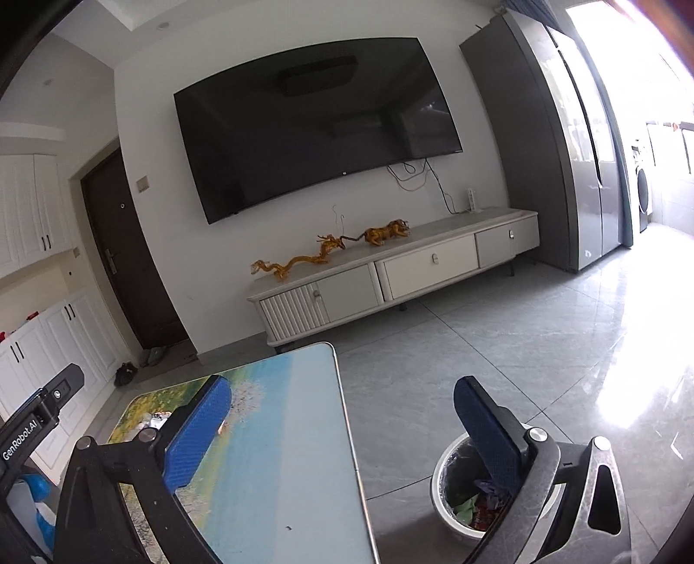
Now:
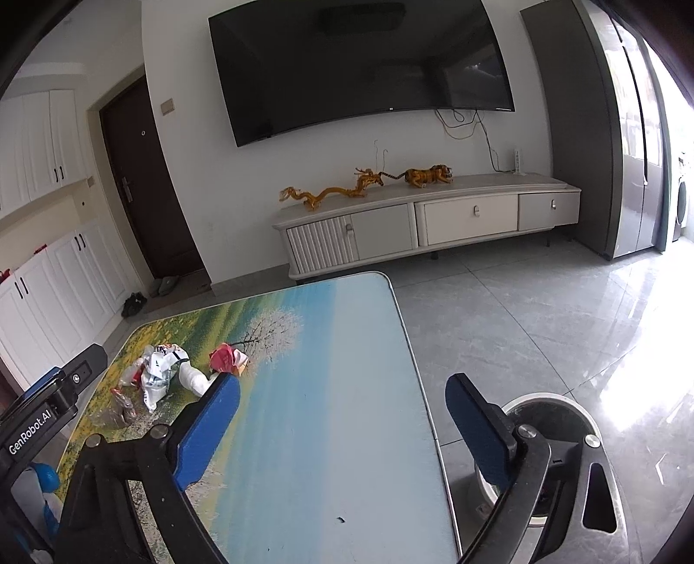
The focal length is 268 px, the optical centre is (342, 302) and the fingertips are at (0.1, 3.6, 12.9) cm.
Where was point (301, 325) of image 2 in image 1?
[264, 393]
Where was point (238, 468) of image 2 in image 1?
[219, 499]
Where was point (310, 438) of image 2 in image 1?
[269, 476]
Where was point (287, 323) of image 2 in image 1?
[254, 391]
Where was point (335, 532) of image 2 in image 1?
[284, 537]
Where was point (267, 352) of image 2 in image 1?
[239, 415]
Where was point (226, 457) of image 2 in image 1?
[210, 492]
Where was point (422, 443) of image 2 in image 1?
[347, 473]
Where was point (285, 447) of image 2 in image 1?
[252, 482]
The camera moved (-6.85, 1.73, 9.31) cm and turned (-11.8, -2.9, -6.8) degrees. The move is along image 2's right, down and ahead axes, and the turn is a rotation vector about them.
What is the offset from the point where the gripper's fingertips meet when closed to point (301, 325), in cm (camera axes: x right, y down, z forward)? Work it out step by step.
In image 1: (264, 393)
Lens distortion: too large to triangulate
Depth by eye ~ 37.2 cm
Right of the camera = (x - centre x) * depth / focal length = (301 - 342) * 37.2 / 268 = -5.7 cm
Down from the camera = (y - centre y) * depth / focal length = (325 - 302) * 37.2 / 268 = 3.2 cm
From the fingertips = (right, down, depth) - fingertips = (-5.7, 3.2, 37.2) - (0.1, 3.6, 12.9) = (-5.8, -0.4, 24.3) cm
Between the fingers? no
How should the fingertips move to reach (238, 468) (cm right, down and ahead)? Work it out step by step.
In image 1: (219, 499)
Lens distortion: too large to triangulate
Depth by eye ~ 20.5 cm
Right of the camera ~ -9.9 cm
Down from the camera ~ 15.8 cm
From the fingertips = (right, down, depth) - fingertips = (-9.9, 15.8, 20.5) - (0.1, 3.6, 12.9) = (-10.0, 12.2, 7.6) cm
Between the fingers? no
